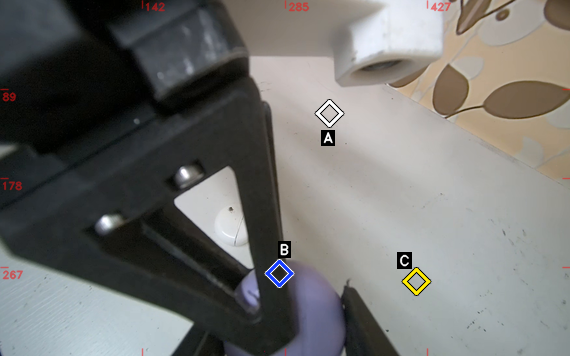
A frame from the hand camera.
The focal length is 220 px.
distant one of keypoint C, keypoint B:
Keypoint C.
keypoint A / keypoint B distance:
41.1 cm.
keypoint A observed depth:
44.0 cm.
